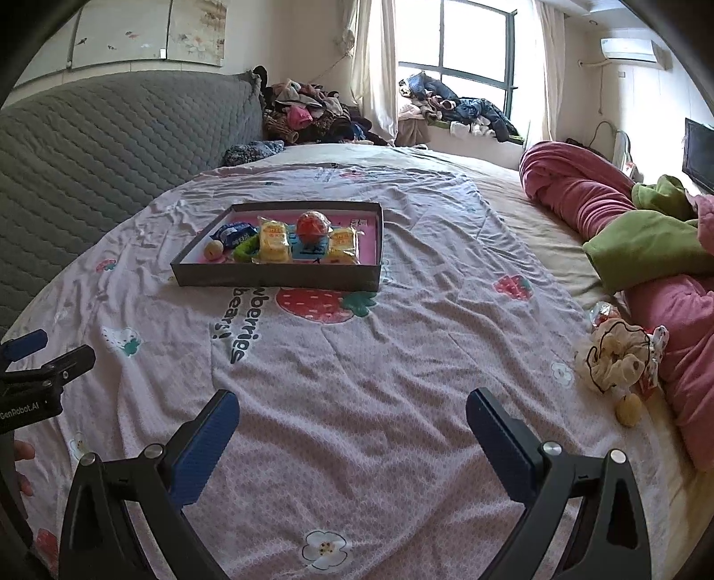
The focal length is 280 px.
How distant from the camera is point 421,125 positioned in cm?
216.4

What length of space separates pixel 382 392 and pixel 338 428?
47mm

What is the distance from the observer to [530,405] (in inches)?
7.43

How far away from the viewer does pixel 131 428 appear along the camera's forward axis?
0.16m

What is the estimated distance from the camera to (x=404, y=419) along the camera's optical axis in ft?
0.64

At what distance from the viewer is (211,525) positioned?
0.392ft

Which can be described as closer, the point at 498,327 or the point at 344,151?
the point at 498,327

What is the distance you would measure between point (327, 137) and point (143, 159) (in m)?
1.33

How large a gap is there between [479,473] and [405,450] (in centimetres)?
5.8

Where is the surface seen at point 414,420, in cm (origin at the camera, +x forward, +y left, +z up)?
(19.2, -4.6, -8.2)

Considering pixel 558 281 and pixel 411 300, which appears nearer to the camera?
pixel 411 300

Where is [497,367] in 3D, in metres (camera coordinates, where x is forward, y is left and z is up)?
(0.229, -0.135, -0.053)

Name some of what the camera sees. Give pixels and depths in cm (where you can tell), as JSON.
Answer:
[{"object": "pink quilt", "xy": [580, 192]}, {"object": "big printed strawberry", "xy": [315, 304], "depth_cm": 31.2}, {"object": "dark shallow tray", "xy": [277, 275], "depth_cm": 33.3}, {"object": "small yellow ball", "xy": [628, 409]}, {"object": "cream plush toy", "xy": [618, 355]}]

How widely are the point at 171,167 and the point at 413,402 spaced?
3.735 feet

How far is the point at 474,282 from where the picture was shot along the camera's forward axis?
345 millimetres

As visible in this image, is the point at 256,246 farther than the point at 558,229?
No

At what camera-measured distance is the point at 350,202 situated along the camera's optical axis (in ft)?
1.61

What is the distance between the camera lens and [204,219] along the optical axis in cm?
51.4
